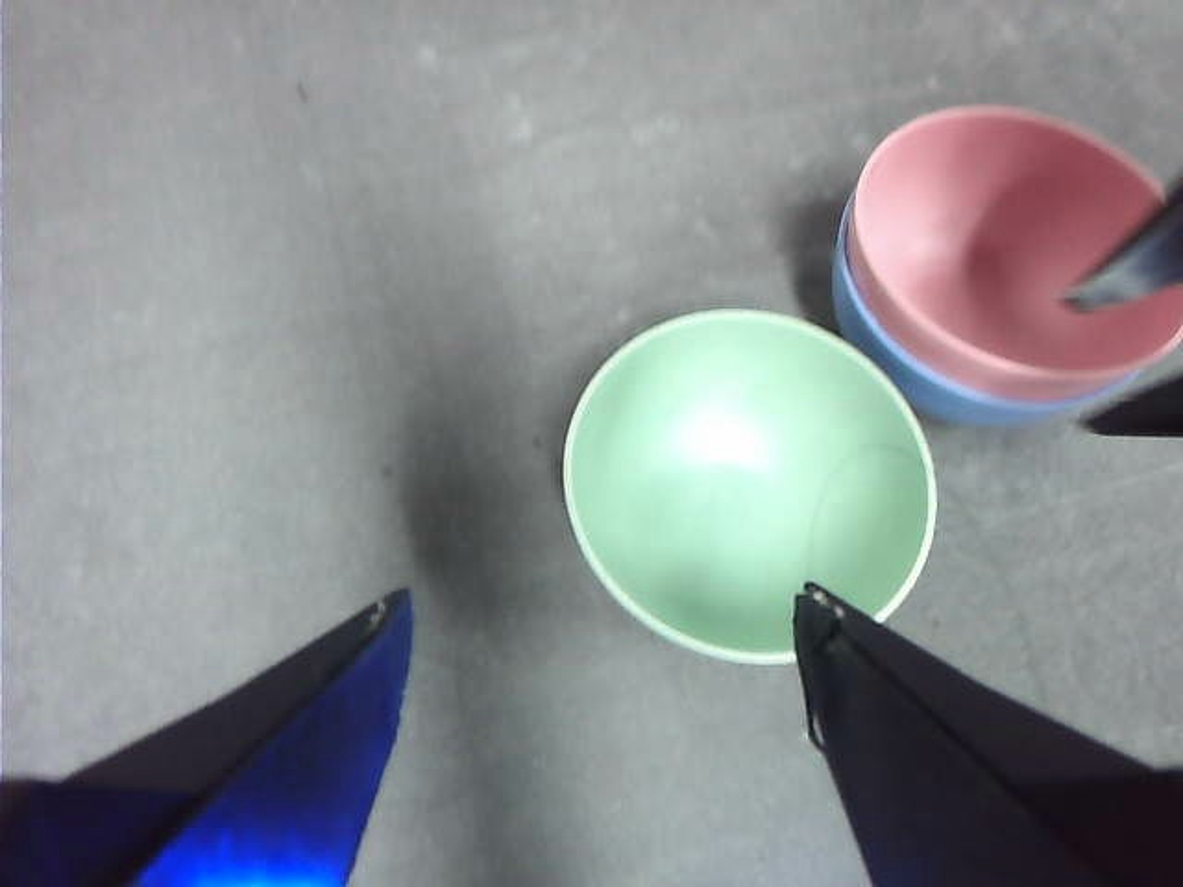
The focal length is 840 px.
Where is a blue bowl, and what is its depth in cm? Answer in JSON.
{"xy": [930, 392], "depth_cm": 37.3}
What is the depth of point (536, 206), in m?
0.484
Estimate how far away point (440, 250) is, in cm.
46.9
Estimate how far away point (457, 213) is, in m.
0.479
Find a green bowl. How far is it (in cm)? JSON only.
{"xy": [745, 461], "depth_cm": 41.2}
